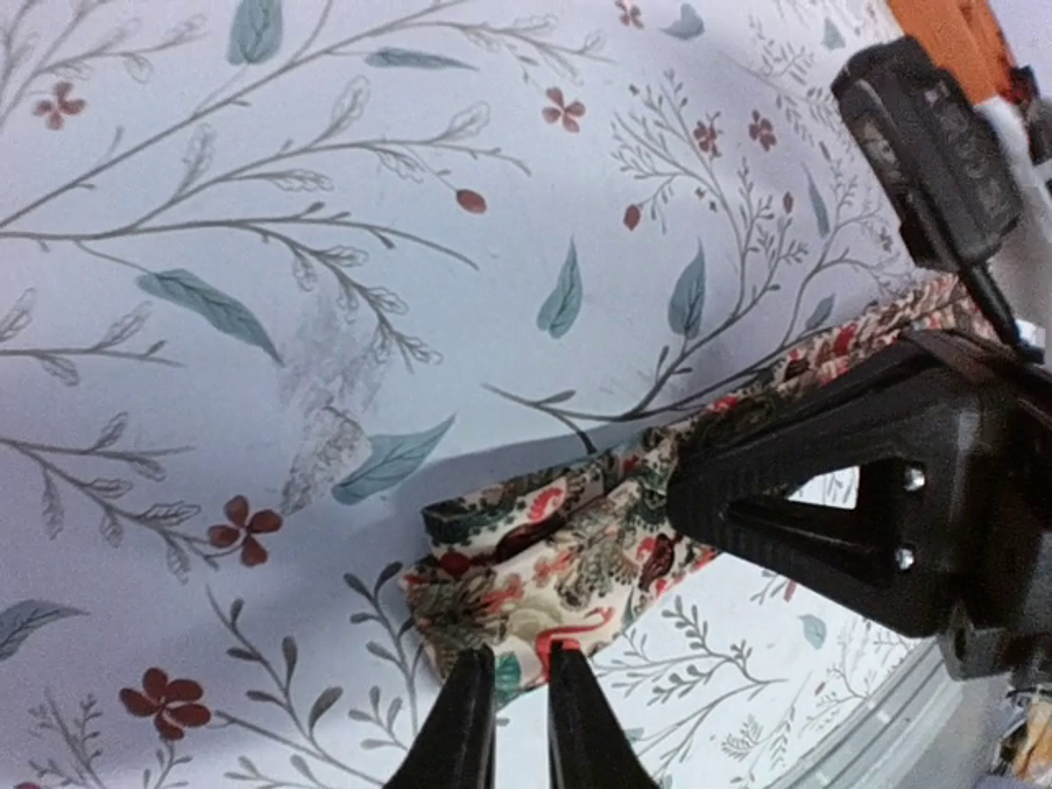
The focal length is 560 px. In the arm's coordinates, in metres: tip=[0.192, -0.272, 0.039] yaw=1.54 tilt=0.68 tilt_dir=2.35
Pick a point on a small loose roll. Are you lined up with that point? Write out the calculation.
Small loose roll: pixel (543, 567)
Going straight down, the gripper lands at: (482, 637)
Error right in the picture ≈ 0.013 m
Error up in the picture ≈ 0.014 m
Picture right, in the arm's axes = (cos(yaw), sin(yaw)) = (cos(1.54), sin(1.54)) = (0.031, 1.000)
Picture up, in the arm's axes = (-sin(yaw), cos(yaw)) = (-1.000, 0.031)
Move = error right × picture right + error up × picture up = 0.013 × (0.031, 1.000) + 0.014 × (-1.000, 0.031) = (-0.014, 0.013) m
Goal = tip + move = (0.192, -0.272) + (-0.014, 0.013) = (0.178, -0.259) m
Distance to move = √((-0.014)² + 0.013²) = 0.019 m
Lined up (within 0.02 m)? 0.019 < 0.02, so yes
